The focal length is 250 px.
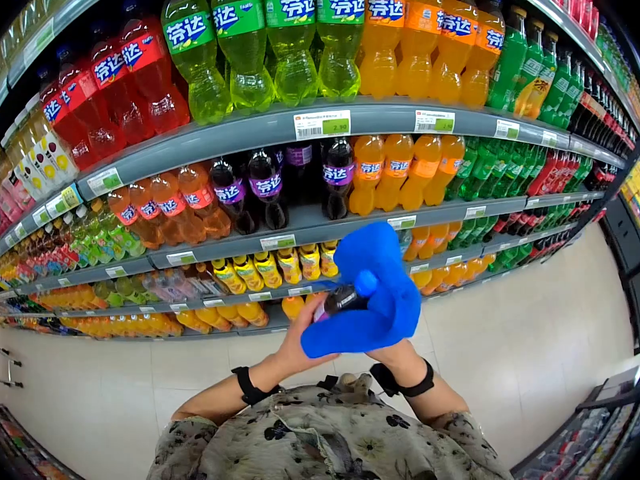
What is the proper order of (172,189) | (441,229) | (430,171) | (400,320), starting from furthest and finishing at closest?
(441,229), (430,171), (172,189), (400,320)

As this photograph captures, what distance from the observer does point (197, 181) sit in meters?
0.41

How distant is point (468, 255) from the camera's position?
0.96 metres

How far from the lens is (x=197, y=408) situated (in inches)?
11.35

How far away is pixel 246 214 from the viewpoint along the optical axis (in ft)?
1.67

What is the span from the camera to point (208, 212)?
1.578ft

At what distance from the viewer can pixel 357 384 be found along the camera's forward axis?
43.9 cm

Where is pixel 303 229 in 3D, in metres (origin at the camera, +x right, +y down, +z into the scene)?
(-0.039, -0.024, 0.565)

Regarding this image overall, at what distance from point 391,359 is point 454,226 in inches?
24.63

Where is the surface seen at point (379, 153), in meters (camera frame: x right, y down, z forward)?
(0.111, -0.161, 0.431)

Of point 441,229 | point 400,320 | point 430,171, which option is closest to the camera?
point 400,320

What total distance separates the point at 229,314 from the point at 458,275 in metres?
1.10

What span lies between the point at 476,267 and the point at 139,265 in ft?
4.54

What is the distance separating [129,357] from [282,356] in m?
1.49

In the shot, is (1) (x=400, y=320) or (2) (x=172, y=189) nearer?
(1) (x=400, y=320)

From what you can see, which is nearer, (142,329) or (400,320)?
(400,320)

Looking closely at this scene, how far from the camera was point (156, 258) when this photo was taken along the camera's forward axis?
0.54m

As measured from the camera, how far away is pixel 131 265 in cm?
53.0

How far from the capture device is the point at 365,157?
43.2cm

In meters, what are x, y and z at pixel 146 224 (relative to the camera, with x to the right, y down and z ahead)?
(-0.423, -0.041, 0.492)

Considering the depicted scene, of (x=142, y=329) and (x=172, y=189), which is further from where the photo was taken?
(x=142, y=329)

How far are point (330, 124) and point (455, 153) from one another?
0.31 m

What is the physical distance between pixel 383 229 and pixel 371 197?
0.773 ft
